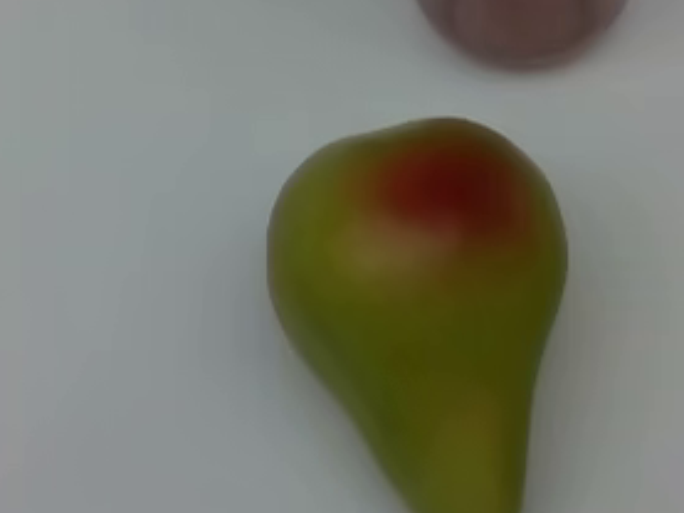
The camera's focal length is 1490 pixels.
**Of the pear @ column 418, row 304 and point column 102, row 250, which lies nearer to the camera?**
The pear @ column 418, row 304

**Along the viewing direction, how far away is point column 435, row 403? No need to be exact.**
34 centimeters

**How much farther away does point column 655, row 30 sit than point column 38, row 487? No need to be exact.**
7 centimeters

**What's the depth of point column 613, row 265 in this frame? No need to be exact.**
40 centimeters

